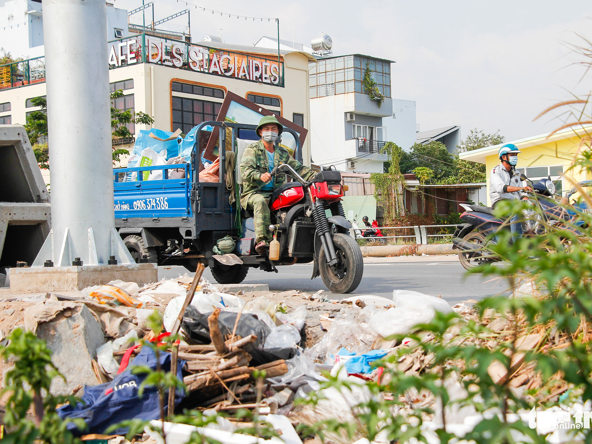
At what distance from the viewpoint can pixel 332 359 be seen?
12.1 feet

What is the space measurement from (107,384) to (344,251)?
410 centimetres

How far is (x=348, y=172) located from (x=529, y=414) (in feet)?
119

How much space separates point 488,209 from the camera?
8696 millimetres

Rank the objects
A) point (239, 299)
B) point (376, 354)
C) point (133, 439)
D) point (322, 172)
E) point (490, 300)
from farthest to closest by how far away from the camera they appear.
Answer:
1. point (322, 172)
2. point (239, 299)
3. point (376, 354)
4. point (133, 439)
5. point (490, 300)

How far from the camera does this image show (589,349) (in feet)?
7.08

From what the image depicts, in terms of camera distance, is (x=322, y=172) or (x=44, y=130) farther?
(x=44, y=130)

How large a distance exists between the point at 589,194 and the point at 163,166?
7.06 meters

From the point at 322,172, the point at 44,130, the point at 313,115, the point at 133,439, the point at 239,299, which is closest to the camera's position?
the point at 133,439

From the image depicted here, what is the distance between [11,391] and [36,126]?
1908 cm

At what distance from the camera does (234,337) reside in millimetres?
3168

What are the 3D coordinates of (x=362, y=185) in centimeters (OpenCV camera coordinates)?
(358, -197, 3035)

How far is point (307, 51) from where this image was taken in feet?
138

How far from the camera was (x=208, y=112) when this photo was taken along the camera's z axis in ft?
88.2

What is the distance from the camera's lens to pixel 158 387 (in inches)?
71.4

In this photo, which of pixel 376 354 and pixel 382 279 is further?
pixel 382 279

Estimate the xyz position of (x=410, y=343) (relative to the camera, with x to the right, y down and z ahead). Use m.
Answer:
(0.68, 0.72, 3.33)

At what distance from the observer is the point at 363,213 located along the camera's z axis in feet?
94.6

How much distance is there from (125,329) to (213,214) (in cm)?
425

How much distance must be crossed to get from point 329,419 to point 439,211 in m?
31.6

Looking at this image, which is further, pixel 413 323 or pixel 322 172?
pixel 322 172

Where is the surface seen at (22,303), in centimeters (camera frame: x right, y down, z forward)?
(-204, 61, 425)

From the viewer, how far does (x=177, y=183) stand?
8237 mm
